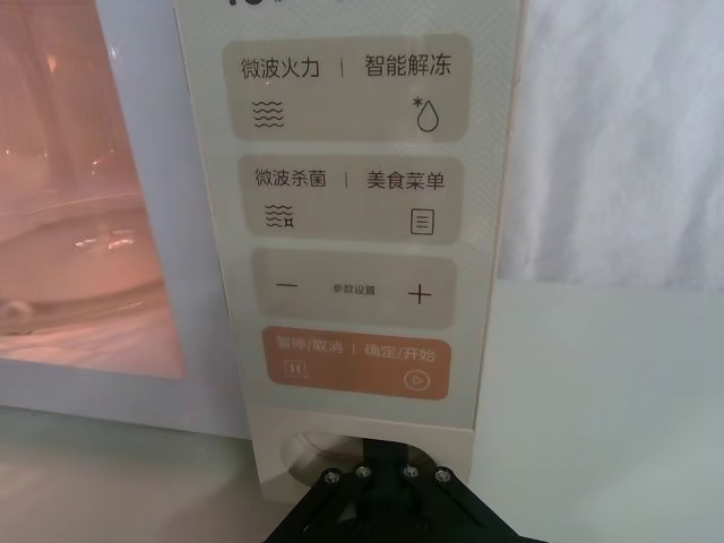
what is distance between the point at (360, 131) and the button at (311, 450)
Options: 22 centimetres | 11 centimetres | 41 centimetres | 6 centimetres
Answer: 11 centimetres
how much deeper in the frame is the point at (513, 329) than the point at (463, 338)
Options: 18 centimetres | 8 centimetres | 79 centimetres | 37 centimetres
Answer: 18 centimetres
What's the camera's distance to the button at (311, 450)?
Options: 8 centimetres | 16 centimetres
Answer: 16 centimetres
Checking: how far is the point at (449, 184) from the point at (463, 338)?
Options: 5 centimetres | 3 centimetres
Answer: 5 centimetres
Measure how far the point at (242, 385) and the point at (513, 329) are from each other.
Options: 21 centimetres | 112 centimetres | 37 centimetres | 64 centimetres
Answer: 21 centimetres
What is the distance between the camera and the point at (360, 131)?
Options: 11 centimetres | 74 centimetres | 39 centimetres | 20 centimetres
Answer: 11 centimetres
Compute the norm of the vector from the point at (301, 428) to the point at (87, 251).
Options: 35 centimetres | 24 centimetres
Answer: 24 centimetres
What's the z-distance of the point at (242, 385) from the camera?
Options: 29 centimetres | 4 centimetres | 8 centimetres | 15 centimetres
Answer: 15 centimetres
